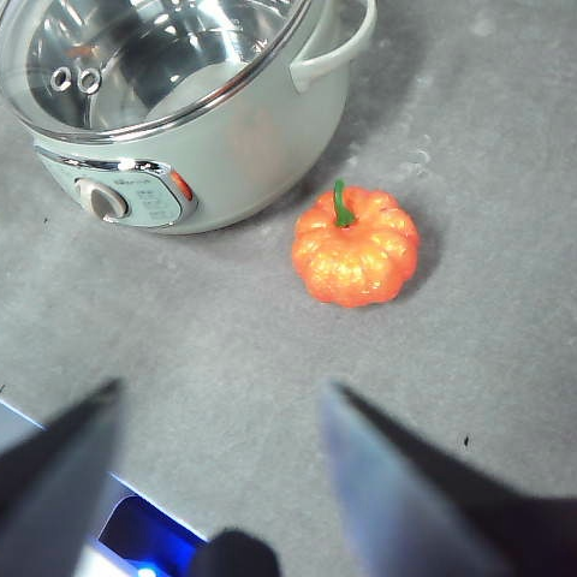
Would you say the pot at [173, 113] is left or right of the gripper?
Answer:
Left.
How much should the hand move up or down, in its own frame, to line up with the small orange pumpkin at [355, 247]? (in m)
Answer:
0.027 meters down.
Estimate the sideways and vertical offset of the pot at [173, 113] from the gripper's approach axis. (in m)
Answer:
0.029 meters left; 0.052 meters up.
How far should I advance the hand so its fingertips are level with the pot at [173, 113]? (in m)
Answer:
Approx. 0.213 meters.
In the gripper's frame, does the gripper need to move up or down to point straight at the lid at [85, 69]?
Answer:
Up.
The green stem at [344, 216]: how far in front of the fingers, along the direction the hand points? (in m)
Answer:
Approx. 0.224 meters.
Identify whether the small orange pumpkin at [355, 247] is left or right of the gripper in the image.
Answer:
Right.
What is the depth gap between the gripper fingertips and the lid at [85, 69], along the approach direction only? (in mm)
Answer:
Approx. 391 millimeters.
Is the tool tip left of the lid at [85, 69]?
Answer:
No.
